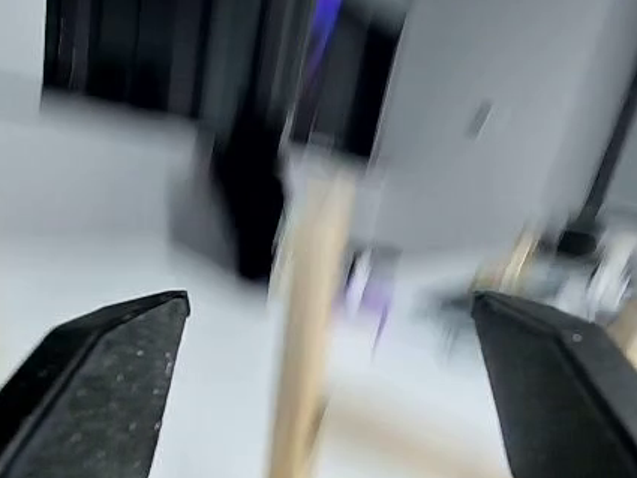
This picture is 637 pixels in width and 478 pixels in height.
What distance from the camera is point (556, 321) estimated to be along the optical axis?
70 mm

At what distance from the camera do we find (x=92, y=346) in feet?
0.22

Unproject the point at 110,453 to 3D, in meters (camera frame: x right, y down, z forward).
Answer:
(-0.031, 0.032, 0.068)

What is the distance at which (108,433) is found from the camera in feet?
0.22

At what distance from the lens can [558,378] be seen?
6.2 centimetres

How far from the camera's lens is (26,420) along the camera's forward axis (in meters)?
0.06

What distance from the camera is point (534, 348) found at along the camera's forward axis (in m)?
0.07

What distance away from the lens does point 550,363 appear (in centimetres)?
6.3

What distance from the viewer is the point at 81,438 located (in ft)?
0.20

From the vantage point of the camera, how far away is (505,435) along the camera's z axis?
7.7 cm
